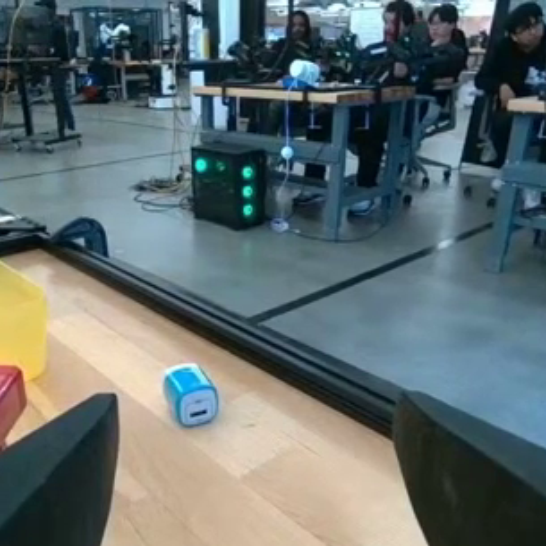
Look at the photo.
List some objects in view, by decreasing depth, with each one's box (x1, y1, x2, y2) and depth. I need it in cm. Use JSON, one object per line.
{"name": "office chair", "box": [410, 82, 460, 188], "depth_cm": 400.0}
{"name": "office chair", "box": [399, 95, 451, 206], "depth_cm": 369.7}
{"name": "black computer tower", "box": [192, 143, 267, 229], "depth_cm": 343.2}
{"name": "blue usb charger", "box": [163, 363, 218, 428], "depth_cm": 38.4}

